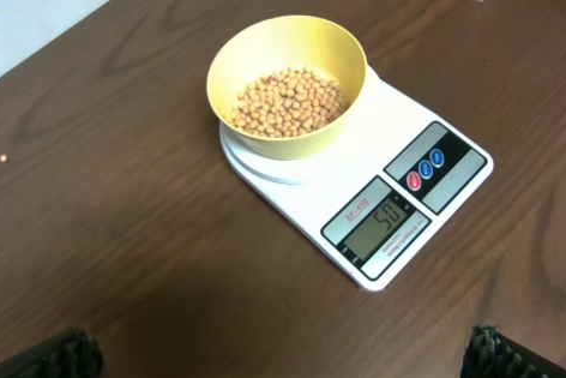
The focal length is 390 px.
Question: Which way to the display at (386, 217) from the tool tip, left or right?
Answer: Right, that's it.

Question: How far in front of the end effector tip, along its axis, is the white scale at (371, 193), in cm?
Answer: Roughly 21.0 centimetres.

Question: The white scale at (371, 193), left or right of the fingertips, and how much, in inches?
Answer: 2.7 inches to the right, more or less.

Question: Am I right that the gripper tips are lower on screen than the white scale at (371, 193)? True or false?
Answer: True.

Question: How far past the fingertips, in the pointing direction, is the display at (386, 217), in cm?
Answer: 19.6 centimetres.

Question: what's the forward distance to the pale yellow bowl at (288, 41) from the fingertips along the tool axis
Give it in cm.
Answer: Roughly 28.2 centimetres ahead of the tips.

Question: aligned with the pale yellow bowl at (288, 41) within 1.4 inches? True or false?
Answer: false

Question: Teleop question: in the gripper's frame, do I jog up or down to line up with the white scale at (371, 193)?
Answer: Move down.

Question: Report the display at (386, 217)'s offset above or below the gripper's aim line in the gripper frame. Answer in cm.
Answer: Move the gripper 5.9 centimetres down.

